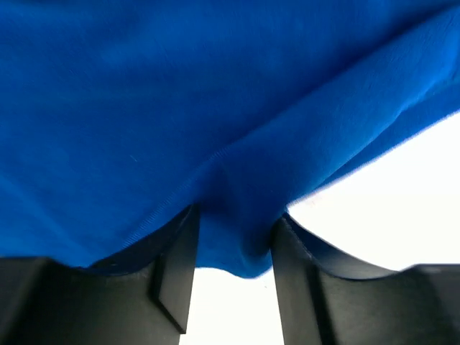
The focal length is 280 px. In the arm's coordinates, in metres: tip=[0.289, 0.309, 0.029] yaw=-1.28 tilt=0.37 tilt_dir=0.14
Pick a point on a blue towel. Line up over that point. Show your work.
Blue towel: pixel (144, 108)
Going straight down, the gripper lands at: (233, 211)
Offset right in the image ≈ -0.041 m
Offset up in the image ≈ 0.050 m
Image right, in the arm's axes = (cos(yaw), sin(yaw)) = (cos(-1.28), sin(-1.28)) = (0.287, -0.958)
Image up, in the arm's axes = (-sin(yaw), cos(yaw)) = (0.958, 0.287)
Move = offset right * image right + offset up * image up = -0.041 * (0.287, -0.958) + 0.050 * (0.958, 0.287) = (0.036, 0.054) m
Target = tip + move = (0.289, 0.309) + (0.036, 0.054) = (0.325, 0.363) m
Length of the move = sqrt(0.036^2 + 0.054^2) = 0.065 m
Lined up already (within 0.02 m)? 0.065 >= 0.02, so no
